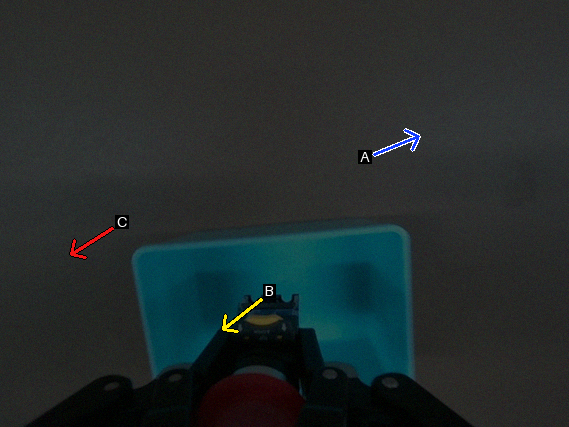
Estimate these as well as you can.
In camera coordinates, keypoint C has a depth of twenty-five centimetres.
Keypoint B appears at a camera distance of fifteen centimetres.
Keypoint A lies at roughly twenty-three centimetres from the camera.
